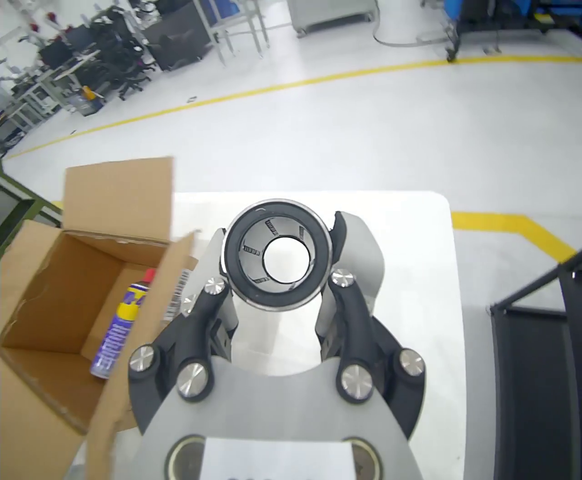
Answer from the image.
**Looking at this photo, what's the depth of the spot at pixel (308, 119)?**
1.709 meters

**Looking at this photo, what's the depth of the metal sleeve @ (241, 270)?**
0.104 meters

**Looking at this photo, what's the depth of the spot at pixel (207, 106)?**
2.401 meters

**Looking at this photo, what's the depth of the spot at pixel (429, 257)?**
0.335 meters

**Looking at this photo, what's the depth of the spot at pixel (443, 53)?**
1.653 meters

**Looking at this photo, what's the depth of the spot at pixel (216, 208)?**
0.540 meters

